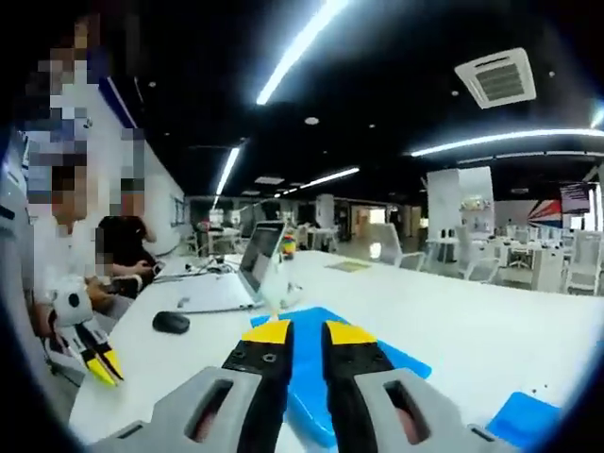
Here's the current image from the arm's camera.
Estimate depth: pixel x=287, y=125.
~120.7 in
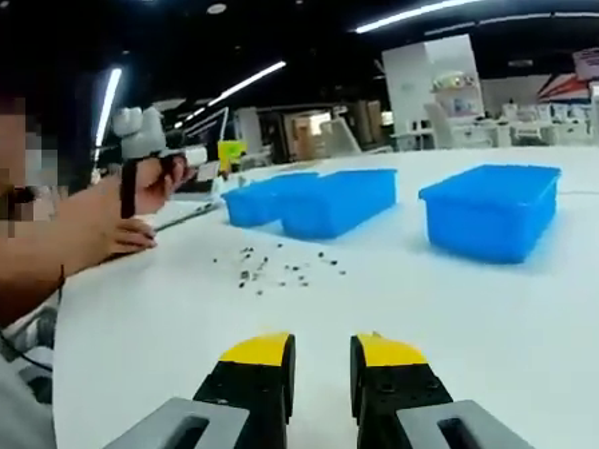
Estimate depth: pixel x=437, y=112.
~77.4 in
